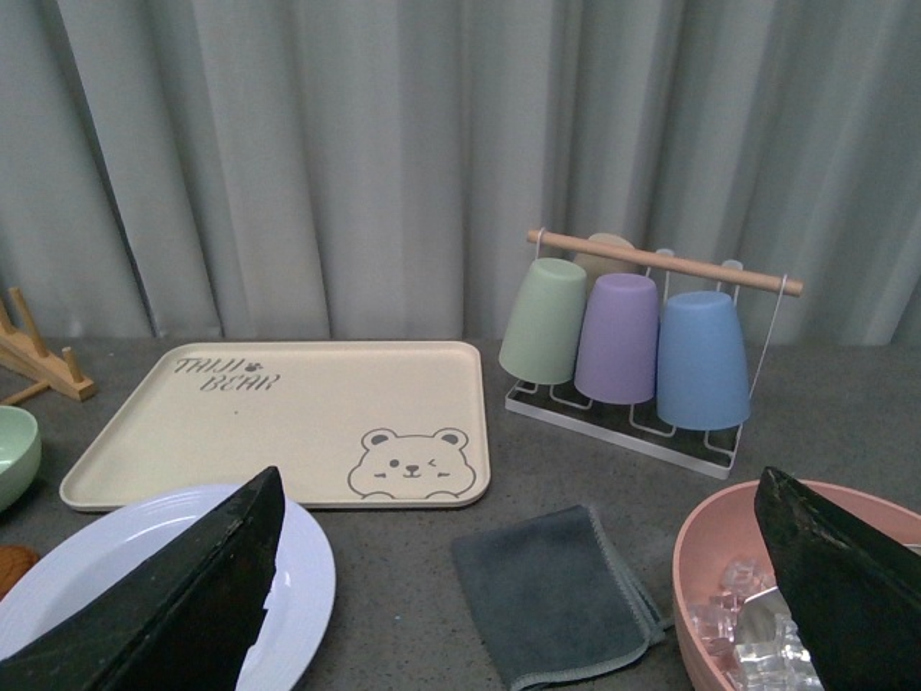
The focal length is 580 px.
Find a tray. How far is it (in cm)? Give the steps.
Pixel: (369, 423)
Edge pixels: (105, 427), (483, 423)
Span in pixels = √((483 − 105)² + (427 − 423)²) = 378 px
True span ≈ 38.9 cm
Distance from the camera = focal length × true span ÷ span in pixels = 580 × 38.9 ÷ 378 = 59.7 cm
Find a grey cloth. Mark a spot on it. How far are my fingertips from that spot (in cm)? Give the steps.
Where the fingertips would meet: pixel (506, 481), depth ≈ 10.0 cm
Grey cloth: pixel (561, 611), depth ≈ 40.2 cm
Ahead = object depth − fingertip depth = 40.2 − 10.0 = 30.2 cm
Right of the fingertips ≈ 6.3 cm
Down from the fingertips ≈ 16.0 cm
Total distance = √(ahead² + right² + down²) = √(30.2² + 6.3² + 16.0²) = 34.8 cm
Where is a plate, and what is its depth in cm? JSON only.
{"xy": [91, 560], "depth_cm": 41.1}
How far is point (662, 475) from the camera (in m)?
0.535
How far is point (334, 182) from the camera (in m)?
0.657
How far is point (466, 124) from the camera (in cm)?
65.0
